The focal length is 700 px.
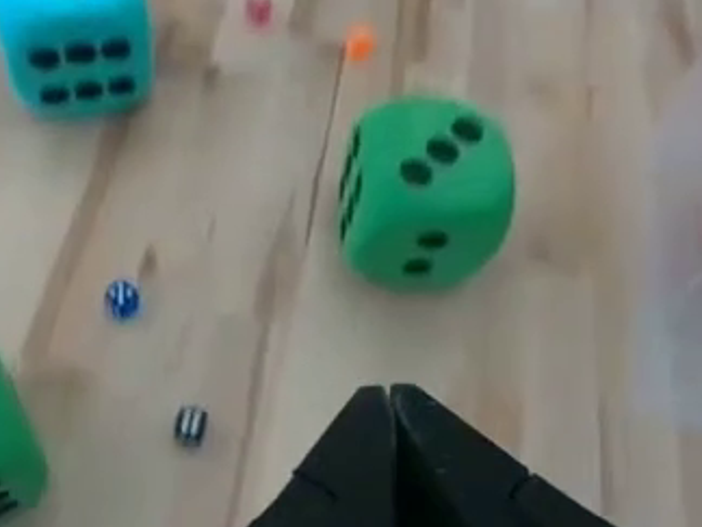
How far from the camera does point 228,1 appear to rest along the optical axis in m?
0.49

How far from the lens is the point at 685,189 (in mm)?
412

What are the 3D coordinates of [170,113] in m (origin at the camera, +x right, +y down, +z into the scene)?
(-0.113, -0.093, 0.436)

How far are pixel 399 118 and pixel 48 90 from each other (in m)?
0.20

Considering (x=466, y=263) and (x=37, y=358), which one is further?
(x=466, y=263)

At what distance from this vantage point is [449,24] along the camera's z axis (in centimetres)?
52.4

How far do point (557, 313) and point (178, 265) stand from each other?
221 mm

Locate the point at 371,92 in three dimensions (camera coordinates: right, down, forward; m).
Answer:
(0.013, -0.115, 0.476)

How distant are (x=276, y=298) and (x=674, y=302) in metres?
0.23

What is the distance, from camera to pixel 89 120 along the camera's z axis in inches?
16.63

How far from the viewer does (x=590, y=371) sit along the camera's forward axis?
15.78 inches

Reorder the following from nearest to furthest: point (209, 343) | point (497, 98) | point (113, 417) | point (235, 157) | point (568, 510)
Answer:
point (568, 510)
point (113, 417)
point (209, 343)
point (235, 157)
point (497, 98)

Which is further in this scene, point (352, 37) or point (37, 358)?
point (352, 37)

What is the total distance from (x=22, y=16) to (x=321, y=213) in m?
0.19

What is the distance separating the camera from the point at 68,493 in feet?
1.04

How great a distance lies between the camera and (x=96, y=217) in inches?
15.38

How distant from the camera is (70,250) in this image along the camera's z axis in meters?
0.38

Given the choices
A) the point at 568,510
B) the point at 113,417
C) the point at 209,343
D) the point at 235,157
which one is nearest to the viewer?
the point at 568,510

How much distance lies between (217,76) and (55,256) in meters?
0.16

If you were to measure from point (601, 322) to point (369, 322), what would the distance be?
141 mm

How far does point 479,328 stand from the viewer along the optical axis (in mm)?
401

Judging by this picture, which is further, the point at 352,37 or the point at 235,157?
the point at 352,37

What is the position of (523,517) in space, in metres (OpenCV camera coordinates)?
(0.016, 0.024, 0.065)
